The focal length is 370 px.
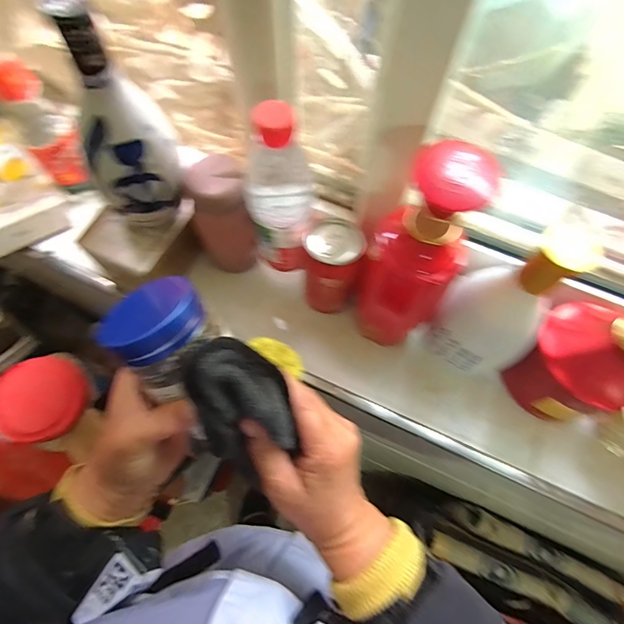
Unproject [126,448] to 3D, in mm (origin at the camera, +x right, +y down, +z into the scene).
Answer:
(-119, 87, 238)

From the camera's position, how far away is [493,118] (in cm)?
72.2

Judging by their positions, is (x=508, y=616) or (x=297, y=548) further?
(x=508, y=616)

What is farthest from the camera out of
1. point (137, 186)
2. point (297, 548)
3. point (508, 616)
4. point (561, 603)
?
point (508, 616)

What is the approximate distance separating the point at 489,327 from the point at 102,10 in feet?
2.008

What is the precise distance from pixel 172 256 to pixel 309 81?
0.364 m

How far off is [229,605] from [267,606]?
2.8 cm

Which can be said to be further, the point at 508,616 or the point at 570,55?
the point at 570,55

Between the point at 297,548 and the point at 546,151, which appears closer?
the point at 297,548

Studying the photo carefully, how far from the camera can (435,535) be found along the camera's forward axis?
2.159 ft

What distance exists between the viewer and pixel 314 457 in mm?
255

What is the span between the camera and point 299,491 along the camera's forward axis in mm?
262

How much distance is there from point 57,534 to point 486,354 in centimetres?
37.3

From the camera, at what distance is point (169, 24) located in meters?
0.516

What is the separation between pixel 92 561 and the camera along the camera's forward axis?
262 mm

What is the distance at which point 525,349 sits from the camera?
359 millimetres

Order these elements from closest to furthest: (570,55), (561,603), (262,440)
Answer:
(262,440), (561,603), (570,55)

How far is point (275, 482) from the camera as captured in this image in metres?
0.260

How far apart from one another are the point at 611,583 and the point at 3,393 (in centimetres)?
97.1

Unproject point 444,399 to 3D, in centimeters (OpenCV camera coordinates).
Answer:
(16.7, 11.1, 47.1)

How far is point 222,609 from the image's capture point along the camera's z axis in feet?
0.745

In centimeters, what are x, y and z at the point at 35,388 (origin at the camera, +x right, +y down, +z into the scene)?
(-38.1, 10.5, 51.2)

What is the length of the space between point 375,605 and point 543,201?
530mm
